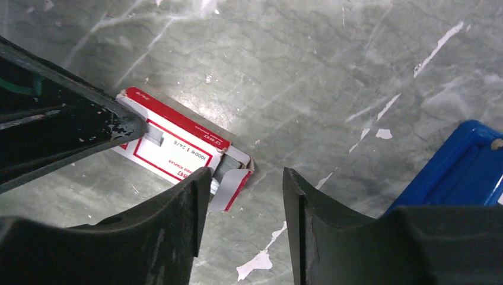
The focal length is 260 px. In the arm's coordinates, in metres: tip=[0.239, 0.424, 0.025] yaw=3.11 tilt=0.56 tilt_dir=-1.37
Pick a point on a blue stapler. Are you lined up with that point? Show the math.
Blue stapler: at (459, 169)
Going straight down, the gripper lands at: (248, 168)
Error right in the picture ≈ 0.114 m
Error up in the picture ≈ 0.009 m
Picture right, in the arm's axes = (cos(yaw), sin(yaw)) = (cos(3.11), sin(3.11)) = (-1.000, 0.032)
Picture up, in the arm's axes = (-sin(yaw), cos(yaw)) = (-0.032, -1.000)
Move = error right · picture right + error up · picture up = 0.114 · (-1.000, 0.032) + 0.009 · (-0.032, -1.000) = (-0.114, -0.005) m
Goal = tip + move = (0.239, 0.424) + (-0.114, -0.005) = (0.125, 0.419) m
Length of the move = √((-0.114)² + (-0.005)²) = 0.114 m
Lined up (within 0.02 m)? 0.114 ≥ 0.02, so no
